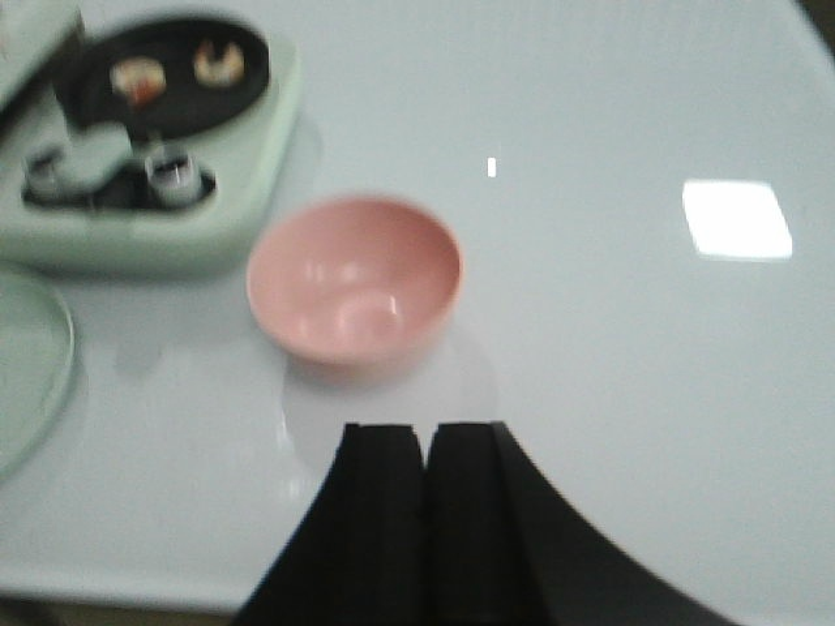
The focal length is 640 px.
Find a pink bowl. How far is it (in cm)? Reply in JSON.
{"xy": [355, 279], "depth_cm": 45.1}
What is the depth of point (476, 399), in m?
0.40
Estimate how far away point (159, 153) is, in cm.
47.8
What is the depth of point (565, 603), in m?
0.07
